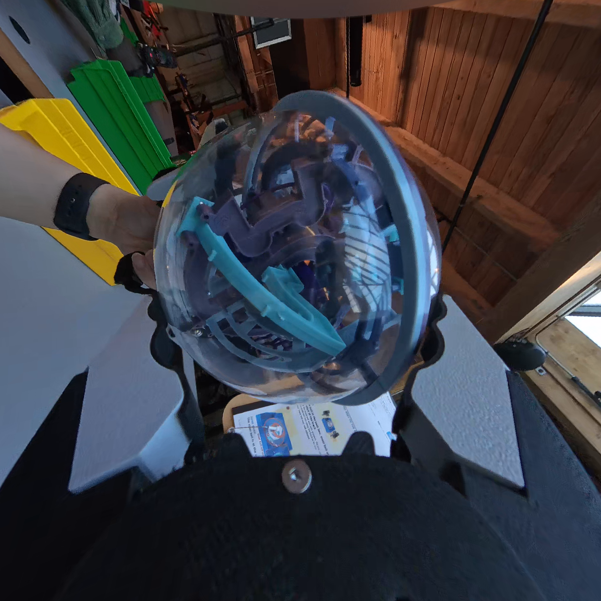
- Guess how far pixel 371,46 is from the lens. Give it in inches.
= 132.2
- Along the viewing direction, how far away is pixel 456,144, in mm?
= 2722
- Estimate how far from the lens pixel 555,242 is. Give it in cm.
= 168.0
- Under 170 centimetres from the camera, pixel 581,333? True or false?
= false
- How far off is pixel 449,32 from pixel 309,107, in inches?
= 140.9
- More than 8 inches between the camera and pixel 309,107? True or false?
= false
